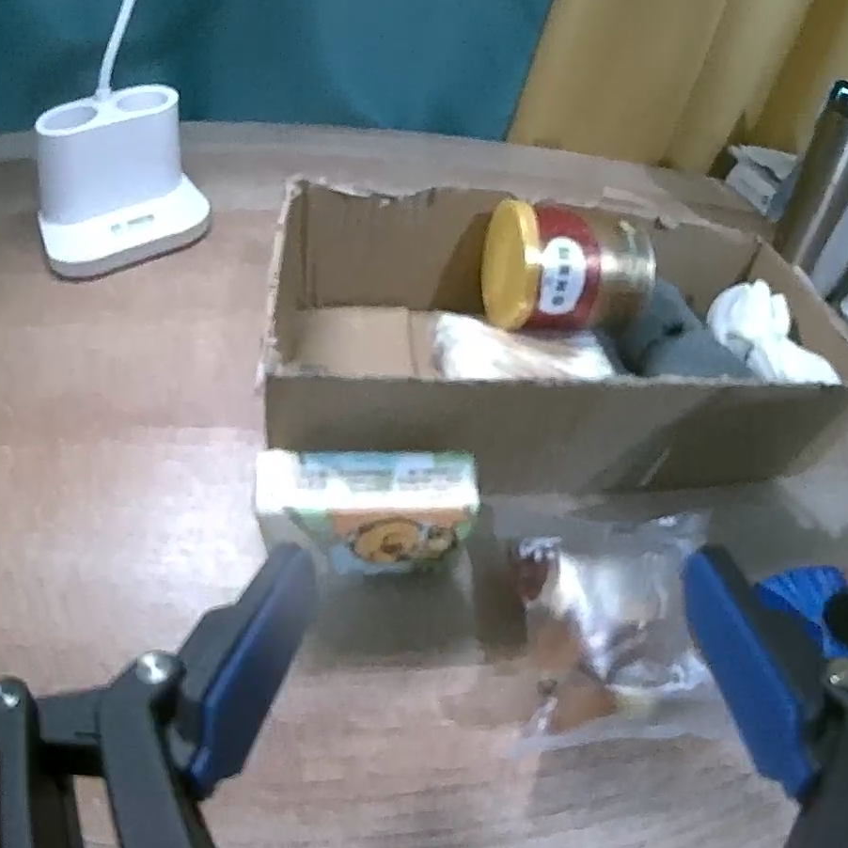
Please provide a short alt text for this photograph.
A gripper with blue pads reaches over a wooden surface towards packaged items and an open cardboard box.

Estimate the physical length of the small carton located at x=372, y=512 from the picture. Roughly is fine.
About 0.06 m

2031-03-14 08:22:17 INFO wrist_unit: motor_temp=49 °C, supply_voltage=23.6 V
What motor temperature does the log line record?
49 °C

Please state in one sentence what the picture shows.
The picture shows a wooden tabletop with a cardboard box holding a yellow-lidded container and fabric items, a small carton and a clear plastic package in front of it, and a white device with two round openings to the left.

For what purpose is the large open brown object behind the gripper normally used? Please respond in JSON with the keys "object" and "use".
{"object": "cardboard box", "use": "storing or transporting items"}

